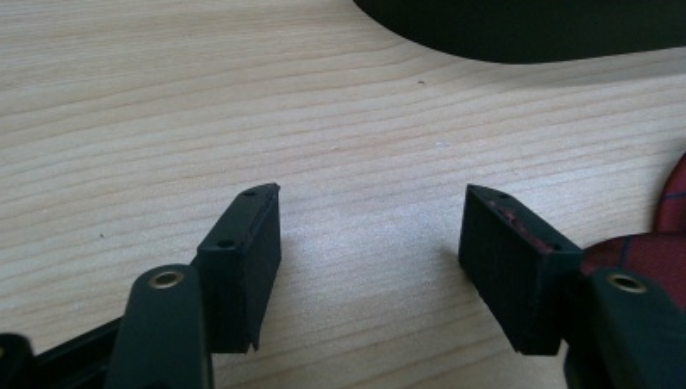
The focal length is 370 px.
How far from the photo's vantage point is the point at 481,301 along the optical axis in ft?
0.34

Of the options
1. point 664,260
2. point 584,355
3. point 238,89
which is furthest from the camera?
point 238,89

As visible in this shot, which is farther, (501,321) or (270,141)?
(270,141)

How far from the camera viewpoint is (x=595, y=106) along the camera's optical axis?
0.14 metres

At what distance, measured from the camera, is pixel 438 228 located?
11.4cm

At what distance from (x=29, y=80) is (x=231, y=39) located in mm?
79

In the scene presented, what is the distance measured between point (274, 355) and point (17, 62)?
0.16 m

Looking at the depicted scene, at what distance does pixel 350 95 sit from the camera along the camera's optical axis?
14.0 centimetres

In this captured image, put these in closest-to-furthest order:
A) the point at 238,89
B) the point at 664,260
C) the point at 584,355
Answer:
the point at 584,355
the point at 664,260
the point at 238,89

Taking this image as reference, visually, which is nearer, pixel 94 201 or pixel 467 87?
pixel 94 201

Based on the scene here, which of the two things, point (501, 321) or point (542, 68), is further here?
point (542, 68)

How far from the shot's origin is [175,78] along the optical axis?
0.469 feet

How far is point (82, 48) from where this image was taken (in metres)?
0.15

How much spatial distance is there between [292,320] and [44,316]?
6.8cm

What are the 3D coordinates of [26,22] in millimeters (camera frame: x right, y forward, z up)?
(-139, 158, 75)

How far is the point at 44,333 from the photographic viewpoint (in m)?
0.10

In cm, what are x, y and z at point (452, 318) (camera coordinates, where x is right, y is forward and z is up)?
(3.0, 10.1, -3.4)

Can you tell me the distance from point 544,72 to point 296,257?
0.12 m

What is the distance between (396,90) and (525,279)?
93mm

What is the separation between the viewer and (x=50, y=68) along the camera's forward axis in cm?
14.4

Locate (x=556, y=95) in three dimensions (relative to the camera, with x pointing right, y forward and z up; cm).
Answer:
(8.3, 14.3, 3.8)

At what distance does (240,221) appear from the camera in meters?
0.08

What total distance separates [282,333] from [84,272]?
6.1 centimetres
